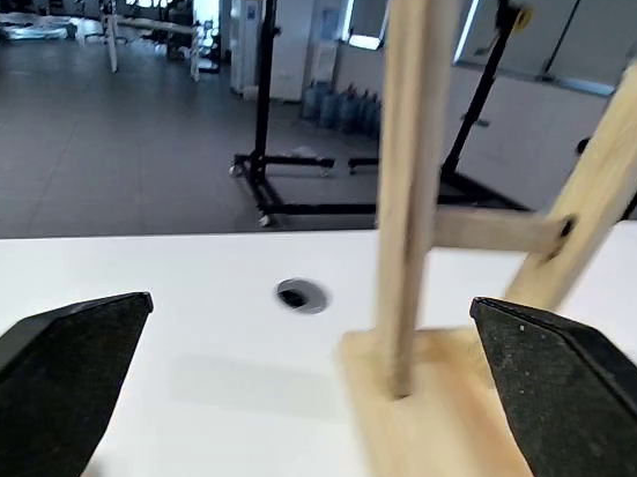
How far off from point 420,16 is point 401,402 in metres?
0.23

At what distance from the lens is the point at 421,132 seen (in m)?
0.20

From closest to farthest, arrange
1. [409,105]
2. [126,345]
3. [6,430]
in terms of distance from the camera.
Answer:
1. [6,430]
2. [126,345]
3. [409,105]

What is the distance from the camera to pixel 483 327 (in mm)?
89

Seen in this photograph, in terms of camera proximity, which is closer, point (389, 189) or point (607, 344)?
point (607, 344)

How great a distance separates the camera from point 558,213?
26.4 centimetres

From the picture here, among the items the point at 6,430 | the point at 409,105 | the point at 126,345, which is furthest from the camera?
the point at 409,105

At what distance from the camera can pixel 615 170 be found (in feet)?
0.77

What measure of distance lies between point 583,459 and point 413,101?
17.5 cm

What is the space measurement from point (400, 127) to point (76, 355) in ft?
0.61

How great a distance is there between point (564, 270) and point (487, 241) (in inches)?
2.59

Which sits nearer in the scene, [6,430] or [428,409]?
[6,430]

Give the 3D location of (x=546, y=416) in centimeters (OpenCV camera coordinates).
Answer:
(4.4, 3.4, 6.4)

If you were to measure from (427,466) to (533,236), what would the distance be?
0.17 m

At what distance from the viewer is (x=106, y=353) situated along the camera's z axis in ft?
0.25

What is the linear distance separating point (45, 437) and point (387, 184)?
198 mm

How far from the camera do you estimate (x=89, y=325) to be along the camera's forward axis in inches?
2.84

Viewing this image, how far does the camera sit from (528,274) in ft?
0.90

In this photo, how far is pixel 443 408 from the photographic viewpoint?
0.24 meters

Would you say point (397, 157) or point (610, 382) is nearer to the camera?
point (610, 382)

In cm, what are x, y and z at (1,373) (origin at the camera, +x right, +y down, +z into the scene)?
(-4.9, 2.1, 5.2)

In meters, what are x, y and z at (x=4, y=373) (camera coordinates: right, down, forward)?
(-0.048, 0.021, 0.052)

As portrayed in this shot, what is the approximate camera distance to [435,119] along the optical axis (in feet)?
0.64
